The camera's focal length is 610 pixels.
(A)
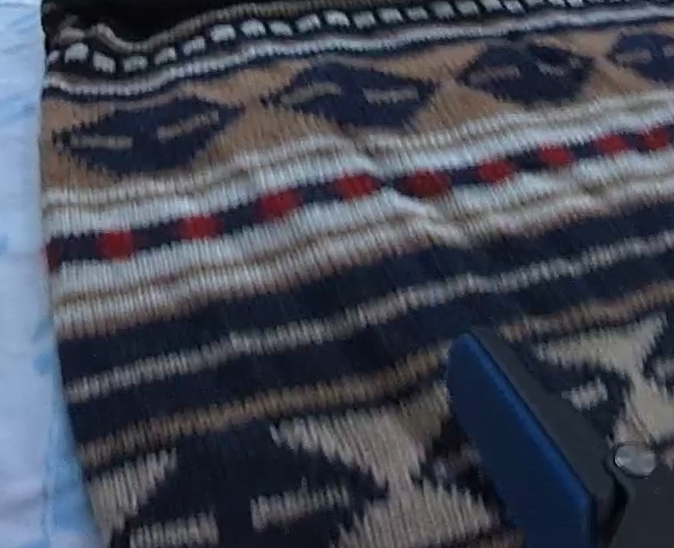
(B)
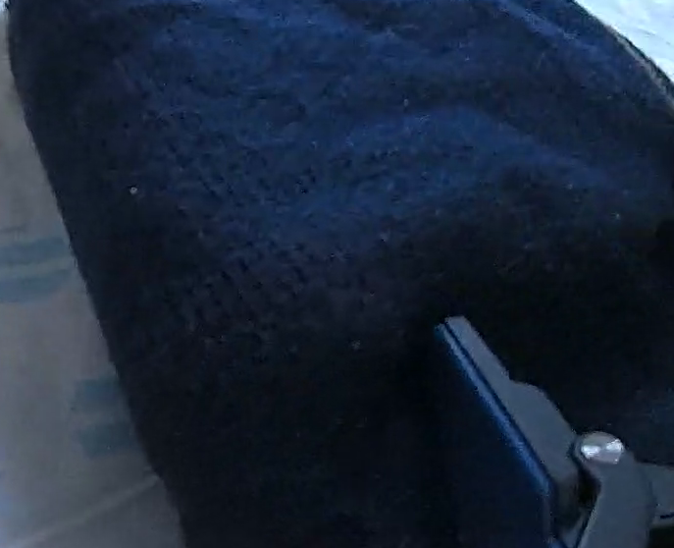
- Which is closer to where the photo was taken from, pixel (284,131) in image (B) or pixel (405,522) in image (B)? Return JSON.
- {"value": "pixel (405,522) in image (B)"}
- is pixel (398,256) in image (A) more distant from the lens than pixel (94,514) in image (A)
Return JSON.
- {"value": true}
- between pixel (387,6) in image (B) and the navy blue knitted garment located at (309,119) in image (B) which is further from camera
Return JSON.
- {"value": "pixel (387,6) in image (B)"}
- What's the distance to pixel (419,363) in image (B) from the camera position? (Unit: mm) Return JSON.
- {"value_mm": 117}
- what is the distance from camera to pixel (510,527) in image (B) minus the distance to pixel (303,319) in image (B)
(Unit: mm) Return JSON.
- {"value_mm": -22}
